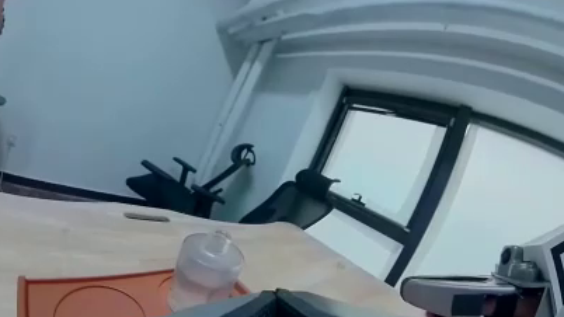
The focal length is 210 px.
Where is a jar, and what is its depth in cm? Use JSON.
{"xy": [208, 267], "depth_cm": 18.2}
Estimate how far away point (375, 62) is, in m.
1.23
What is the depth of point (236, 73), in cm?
210.9
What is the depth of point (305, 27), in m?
1.33
